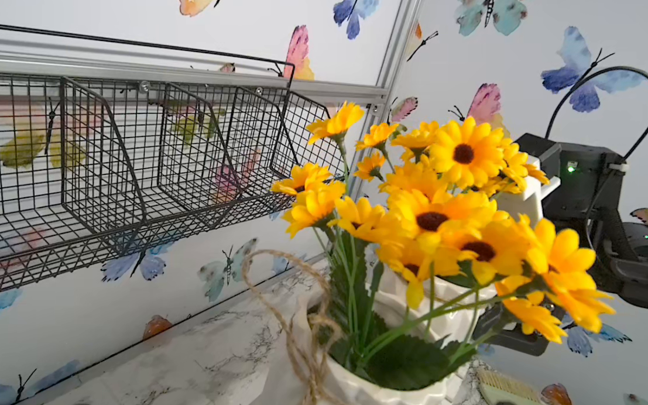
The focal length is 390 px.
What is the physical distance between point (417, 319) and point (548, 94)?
73.5 centimetres

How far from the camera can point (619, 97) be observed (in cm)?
72.2

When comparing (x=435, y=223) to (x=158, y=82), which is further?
(x=158, y=82)

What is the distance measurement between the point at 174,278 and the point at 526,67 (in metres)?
0.733

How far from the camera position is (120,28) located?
395 mm

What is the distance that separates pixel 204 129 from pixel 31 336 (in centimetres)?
32.5

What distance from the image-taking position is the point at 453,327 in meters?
0.186

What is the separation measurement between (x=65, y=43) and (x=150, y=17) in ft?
0.325

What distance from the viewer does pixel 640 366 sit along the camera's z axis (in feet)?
2.539

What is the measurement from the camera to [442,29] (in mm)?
844

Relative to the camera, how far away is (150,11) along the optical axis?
416 millimetres

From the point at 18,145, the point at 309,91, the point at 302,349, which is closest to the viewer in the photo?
the point at 302,349

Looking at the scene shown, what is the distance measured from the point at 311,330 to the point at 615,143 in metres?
0.758

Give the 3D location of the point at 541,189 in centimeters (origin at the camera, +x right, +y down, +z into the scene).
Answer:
(14.6, -0.8, 28.6)

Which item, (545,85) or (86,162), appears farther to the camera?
(545,85)

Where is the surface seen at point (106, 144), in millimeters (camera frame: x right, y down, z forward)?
(-249, -61, 425)

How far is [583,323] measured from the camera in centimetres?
12.8

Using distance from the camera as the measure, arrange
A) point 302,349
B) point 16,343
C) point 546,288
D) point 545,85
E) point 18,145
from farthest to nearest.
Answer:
point 545,85 > point 16,343 > point 18,145 > point 302,349 > point 546,288

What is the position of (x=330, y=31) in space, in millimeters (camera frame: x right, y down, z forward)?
(8, -282, 695)

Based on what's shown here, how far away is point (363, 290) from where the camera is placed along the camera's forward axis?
198 millimetres

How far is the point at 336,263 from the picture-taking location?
0.675ft

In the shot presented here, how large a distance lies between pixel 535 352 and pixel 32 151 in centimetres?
49.1

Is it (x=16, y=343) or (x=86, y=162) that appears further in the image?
(x=16, y=343)
